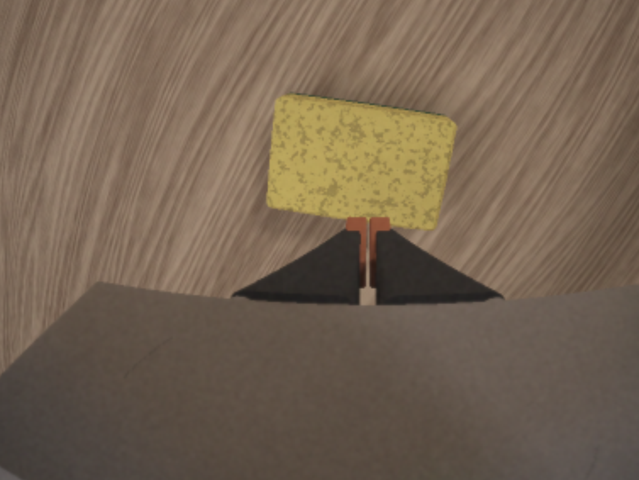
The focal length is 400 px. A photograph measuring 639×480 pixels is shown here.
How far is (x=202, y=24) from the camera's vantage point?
0.186 meters

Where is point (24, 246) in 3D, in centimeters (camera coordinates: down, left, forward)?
(2.0, 24.9, 27.8)

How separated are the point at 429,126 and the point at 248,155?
10.0 centimetres

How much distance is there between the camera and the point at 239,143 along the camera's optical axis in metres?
0.212

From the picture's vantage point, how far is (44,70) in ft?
0.688

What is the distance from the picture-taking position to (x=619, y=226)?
20.4 cm

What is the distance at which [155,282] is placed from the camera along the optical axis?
264 millimetres

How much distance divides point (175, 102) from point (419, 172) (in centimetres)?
13.9

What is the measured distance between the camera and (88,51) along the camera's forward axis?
20.1 centimetres

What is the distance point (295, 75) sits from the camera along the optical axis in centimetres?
19.2

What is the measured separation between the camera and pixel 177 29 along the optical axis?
189 millimetres

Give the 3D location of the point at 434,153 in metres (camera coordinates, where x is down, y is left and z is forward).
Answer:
(-0.039, -0.053, 0.174)
